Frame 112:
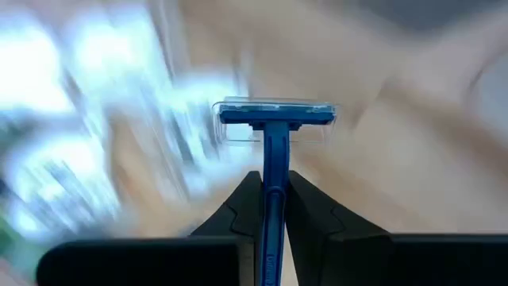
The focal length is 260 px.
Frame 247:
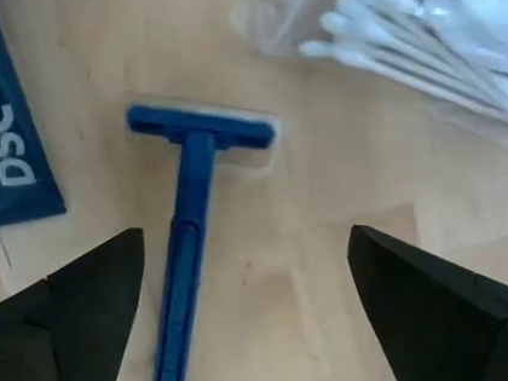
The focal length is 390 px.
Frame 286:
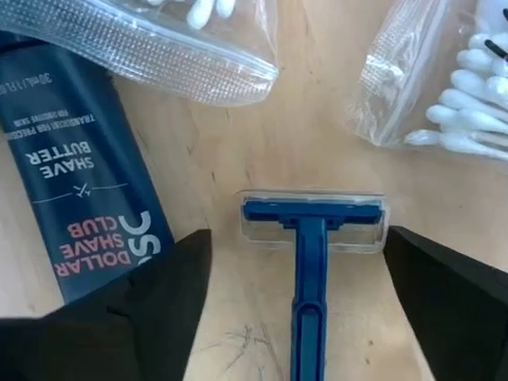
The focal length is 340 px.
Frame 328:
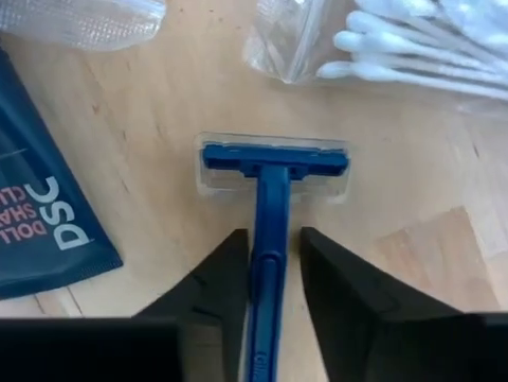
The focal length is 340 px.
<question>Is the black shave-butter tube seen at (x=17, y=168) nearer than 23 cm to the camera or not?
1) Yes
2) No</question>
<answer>1</answer>
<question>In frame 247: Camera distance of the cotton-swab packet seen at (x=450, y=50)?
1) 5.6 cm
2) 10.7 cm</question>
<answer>2</answer>
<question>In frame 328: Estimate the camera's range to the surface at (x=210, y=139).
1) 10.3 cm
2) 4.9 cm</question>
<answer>1</answer>
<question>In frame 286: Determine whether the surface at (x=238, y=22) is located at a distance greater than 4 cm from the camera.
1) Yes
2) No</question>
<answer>1</answer>
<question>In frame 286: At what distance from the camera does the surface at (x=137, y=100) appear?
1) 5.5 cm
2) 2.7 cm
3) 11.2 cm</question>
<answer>3</answer>
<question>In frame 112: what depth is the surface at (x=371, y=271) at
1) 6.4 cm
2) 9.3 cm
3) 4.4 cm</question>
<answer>3</answer>
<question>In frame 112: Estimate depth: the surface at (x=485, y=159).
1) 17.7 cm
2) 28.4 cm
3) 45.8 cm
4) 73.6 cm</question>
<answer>1</answer>
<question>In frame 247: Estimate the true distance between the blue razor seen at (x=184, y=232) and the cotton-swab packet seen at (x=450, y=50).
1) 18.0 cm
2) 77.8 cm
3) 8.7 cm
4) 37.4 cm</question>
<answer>3</answer>
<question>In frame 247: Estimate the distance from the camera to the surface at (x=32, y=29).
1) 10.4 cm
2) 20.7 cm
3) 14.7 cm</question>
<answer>1</answer>
